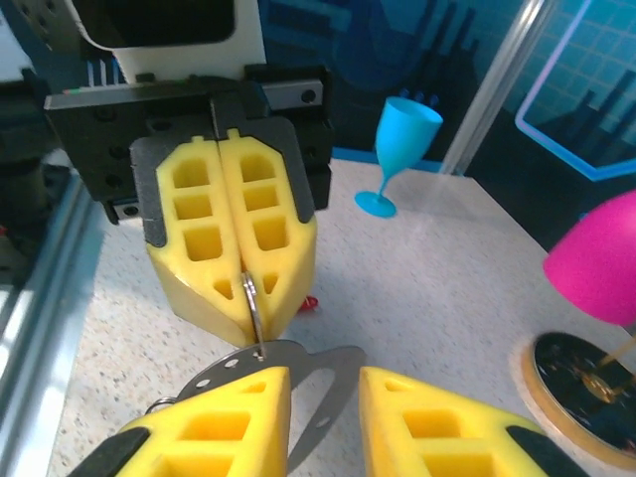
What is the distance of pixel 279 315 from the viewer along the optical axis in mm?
113

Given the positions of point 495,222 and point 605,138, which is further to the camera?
point 495,222

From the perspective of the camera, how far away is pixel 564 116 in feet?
2.239

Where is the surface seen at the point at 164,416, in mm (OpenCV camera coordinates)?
(-27, 31, 68)

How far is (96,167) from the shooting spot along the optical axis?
0.141 m

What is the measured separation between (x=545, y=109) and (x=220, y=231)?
0.794 m

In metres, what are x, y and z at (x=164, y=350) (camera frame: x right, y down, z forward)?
(-0.137, 0.095, 0.341)

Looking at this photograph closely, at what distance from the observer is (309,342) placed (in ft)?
1.291

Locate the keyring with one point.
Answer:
(298, 350)

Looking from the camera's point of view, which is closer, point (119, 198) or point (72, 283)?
point (119, 198)

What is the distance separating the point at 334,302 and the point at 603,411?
0.991 ft

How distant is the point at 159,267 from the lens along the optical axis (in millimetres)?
111

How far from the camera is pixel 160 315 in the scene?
0.368 meters

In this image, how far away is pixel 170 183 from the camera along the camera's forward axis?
11.8 centimetres

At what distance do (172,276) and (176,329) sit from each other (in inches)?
10.94

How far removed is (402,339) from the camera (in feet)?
1.416

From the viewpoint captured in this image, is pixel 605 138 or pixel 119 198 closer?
pixel 119 198

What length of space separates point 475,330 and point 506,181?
0.437m
